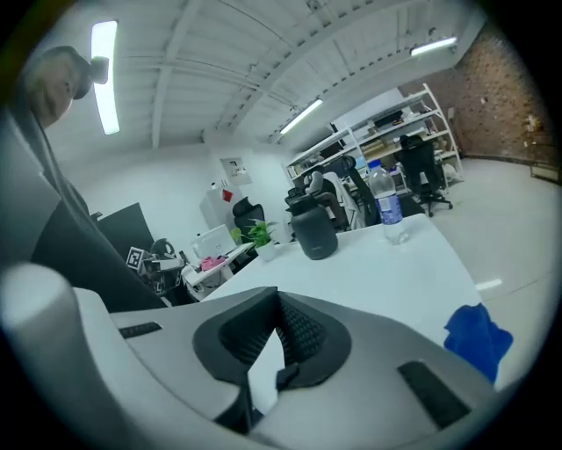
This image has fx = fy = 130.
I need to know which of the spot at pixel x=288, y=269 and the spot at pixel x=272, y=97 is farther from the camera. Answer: The spot at pixel x=272, y=97 is more distant.
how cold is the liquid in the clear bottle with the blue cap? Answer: Can't tell its temperature from a photo.
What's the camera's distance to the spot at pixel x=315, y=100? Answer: About 1.94 m from the camera.
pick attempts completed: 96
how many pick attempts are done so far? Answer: 96 pick attempts have been completed.
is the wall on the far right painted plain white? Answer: No, it's brownish brick.
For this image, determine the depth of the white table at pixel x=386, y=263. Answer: Maybe 0.27 m.
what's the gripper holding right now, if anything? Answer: I can't see it clearly holding any object; there's just a white patch visible between the jaws.
